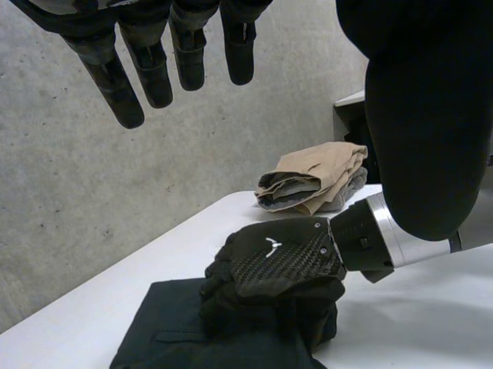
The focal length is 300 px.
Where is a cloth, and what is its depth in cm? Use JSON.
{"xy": [309, 177], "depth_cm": 58.1}
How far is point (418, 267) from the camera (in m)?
0.41
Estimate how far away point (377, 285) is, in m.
0.40
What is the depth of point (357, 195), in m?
0.69
